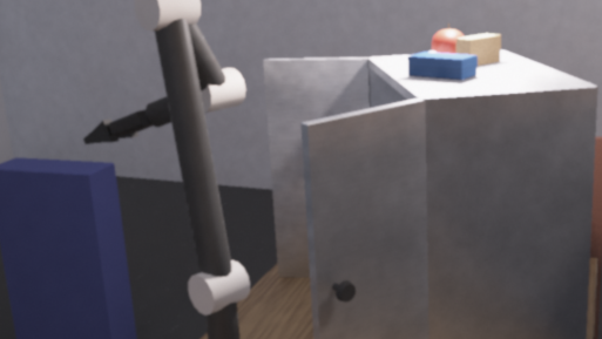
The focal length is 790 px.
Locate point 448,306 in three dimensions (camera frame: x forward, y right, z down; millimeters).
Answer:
(1153, 218, 203)

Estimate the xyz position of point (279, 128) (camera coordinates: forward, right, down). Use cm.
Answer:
(152.3, -4.0, -7.9)

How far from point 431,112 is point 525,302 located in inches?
13.18

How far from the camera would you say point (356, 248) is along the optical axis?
1.038 m

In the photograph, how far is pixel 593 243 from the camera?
1.750 metres

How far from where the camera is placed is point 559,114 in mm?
1088

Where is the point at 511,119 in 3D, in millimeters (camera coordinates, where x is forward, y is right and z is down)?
(1083, 294, -71)

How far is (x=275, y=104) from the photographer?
4.957ft

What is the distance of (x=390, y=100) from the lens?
57.84 inches

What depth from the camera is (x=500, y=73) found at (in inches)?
48.45

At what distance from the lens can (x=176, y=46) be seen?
1.093 meters

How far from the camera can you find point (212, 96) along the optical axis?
120.1 cm

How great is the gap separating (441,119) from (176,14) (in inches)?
15.18

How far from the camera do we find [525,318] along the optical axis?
46.12 inches

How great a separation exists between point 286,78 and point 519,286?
1.961ft
